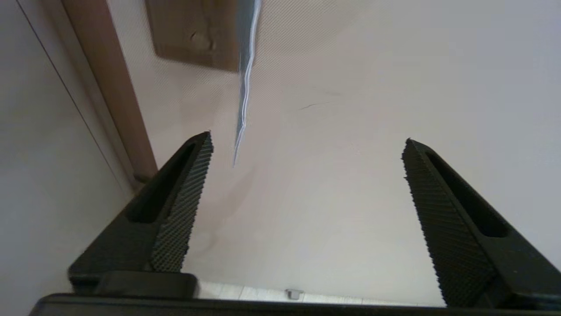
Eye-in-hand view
**Depth of point <512, 179> from the viewer?
a) 288 mm
b) 133 mm
c) 621 mm**
a)

**What's the camera depth reading for point <114, 184>?
a) 824 mm
b) 1226 mm
c) 553 mm
d) 1826 mm**
a)

**Find the distance between point <244, 271> and point <114, 184>.
a) 293 mm
b) 464 mm
c) 734 mm
d) 1160 mm**
b)

**For this image, determine the depth of point <373, 107>.
a) 143 mm
b) 86 mm
c) 400 mm
d) 239 mm**
d)

